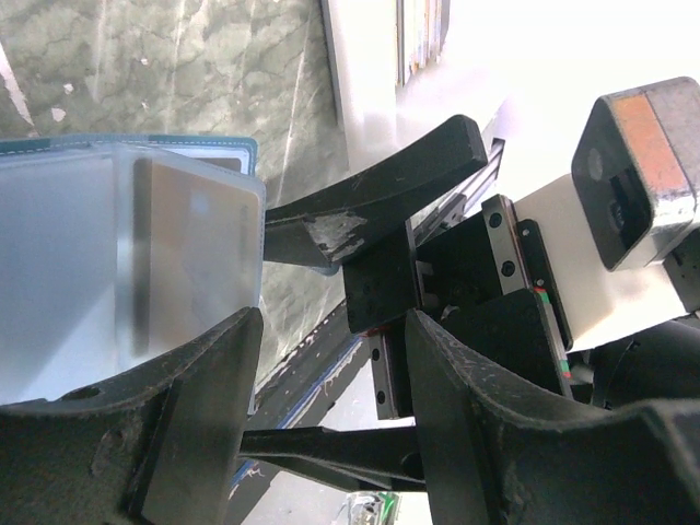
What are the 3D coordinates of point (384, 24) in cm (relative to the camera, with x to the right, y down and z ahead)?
(1.6, -11.2, 19.7)

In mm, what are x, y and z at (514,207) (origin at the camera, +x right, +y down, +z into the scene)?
(64, -23, 166)

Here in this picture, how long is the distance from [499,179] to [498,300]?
2.128ft

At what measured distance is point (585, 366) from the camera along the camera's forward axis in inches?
7.51

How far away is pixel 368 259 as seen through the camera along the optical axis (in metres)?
0.21

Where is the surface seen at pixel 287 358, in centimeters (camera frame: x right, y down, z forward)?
(-4.5, 6.8, 31.4)

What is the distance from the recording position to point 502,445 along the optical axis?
0.06 meters

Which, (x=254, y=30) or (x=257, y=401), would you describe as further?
(x=257, y=401)

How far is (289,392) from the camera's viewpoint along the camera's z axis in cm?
33.0

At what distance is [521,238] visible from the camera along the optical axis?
15.9 cm

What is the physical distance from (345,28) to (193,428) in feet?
0.59

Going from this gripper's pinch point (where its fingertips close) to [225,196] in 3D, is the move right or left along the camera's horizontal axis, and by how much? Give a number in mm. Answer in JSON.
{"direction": "left", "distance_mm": 45}

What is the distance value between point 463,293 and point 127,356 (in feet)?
0.45

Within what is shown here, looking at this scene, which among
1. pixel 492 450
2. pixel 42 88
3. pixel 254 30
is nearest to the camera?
pixel 492 450

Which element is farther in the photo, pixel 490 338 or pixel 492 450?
pixel 490 338

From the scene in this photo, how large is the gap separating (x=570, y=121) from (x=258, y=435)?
2.169 feet

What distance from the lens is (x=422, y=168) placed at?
16.4 centimetres

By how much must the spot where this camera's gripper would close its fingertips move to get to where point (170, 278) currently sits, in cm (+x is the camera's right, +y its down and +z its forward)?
(-6.7, -1.4, 0.8)

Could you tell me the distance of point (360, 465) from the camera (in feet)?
0.44

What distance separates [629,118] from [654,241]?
0.03 m

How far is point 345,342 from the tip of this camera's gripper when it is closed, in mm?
249

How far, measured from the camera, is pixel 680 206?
0.10 m

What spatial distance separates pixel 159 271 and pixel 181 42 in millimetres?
87

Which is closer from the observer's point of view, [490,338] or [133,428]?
[133,428]

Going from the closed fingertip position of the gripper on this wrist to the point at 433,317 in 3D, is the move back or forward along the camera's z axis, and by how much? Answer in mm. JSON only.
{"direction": "forward", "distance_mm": 34}

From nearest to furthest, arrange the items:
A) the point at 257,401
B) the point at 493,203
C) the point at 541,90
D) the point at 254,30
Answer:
1. the point at 493,203
2. the point at 254,30
3. the point at 257,401
4. the point at 541,90

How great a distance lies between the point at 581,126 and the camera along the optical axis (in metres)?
0.63
